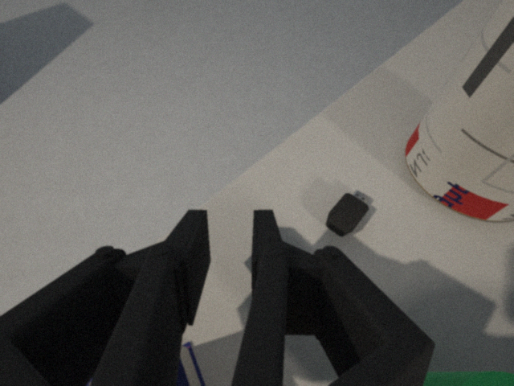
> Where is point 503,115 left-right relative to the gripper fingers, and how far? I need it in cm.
Maybe 10.7 cm to the right.
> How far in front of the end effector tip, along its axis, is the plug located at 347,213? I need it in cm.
Roughly 3.3 cm.
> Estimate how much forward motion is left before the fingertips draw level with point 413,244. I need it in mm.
About 28 mm along the axis.
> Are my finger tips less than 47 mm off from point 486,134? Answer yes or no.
No
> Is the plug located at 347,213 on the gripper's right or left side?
Right, I think.
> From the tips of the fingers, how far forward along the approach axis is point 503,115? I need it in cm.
Close to 1.6 cm.
